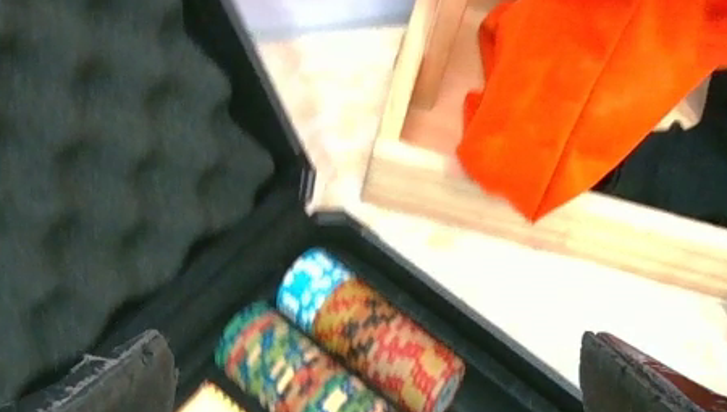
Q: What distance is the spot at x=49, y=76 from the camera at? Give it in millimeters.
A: 305 millimeters
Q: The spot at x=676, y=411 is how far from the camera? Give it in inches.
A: 3.9 inches
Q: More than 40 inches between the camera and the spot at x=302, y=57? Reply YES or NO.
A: NO
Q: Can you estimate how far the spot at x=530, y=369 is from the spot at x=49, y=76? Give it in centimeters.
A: 26.5 centimeters
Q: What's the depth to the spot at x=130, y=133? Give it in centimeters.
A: 33.3 centimeters
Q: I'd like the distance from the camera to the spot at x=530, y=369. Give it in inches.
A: 13.9 inches
